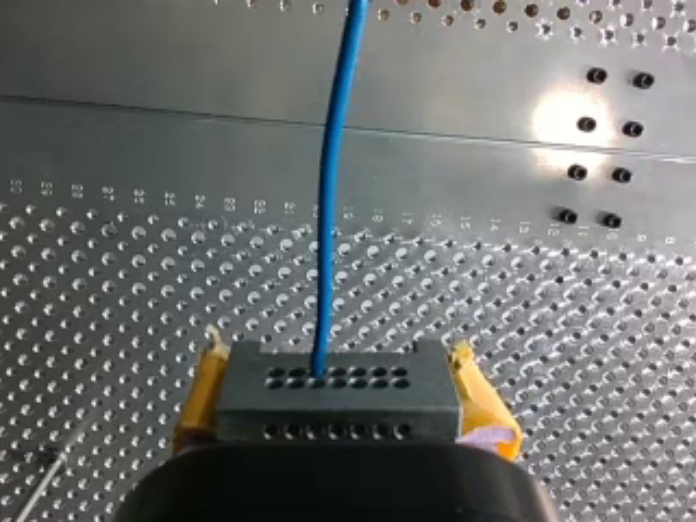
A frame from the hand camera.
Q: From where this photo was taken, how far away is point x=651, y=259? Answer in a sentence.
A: The depth is 0.459 meters.
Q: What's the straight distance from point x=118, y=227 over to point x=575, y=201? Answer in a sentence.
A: It's about 0.306 meters.
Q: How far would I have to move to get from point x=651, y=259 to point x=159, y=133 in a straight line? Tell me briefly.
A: Estimated: 0.341 meters.
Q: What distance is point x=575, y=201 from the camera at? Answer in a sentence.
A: Point x=575, y=201 sits about 0.445 meters away.
